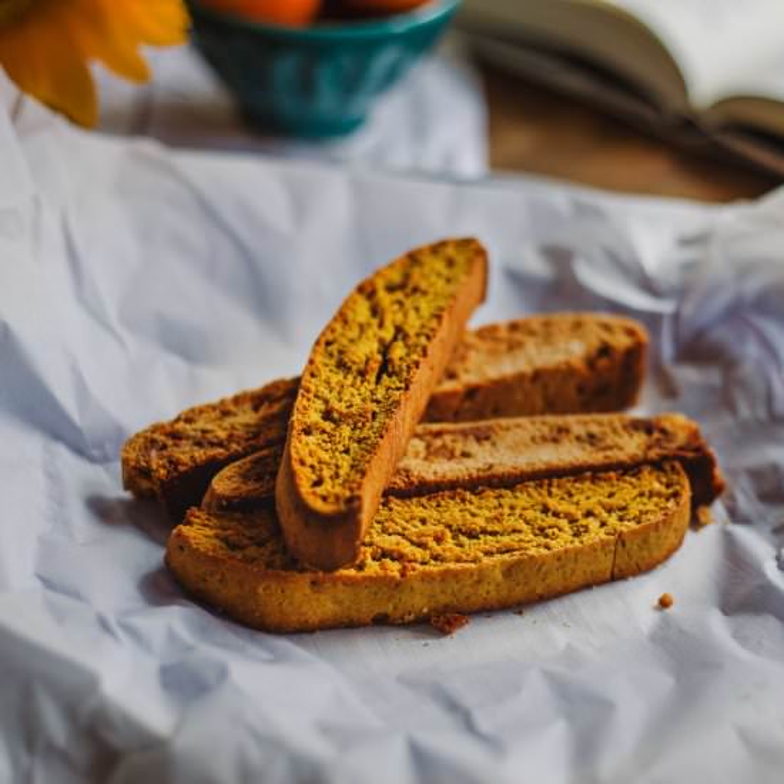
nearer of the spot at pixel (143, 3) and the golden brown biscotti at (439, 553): golden brown biscotti at (439, 553)
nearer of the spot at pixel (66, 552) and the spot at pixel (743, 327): spot at pixel (66, 552)
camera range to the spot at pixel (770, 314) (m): 0.525
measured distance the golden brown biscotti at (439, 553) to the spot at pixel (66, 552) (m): 0.084
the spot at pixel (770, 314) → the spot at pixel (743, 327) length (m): 0.008
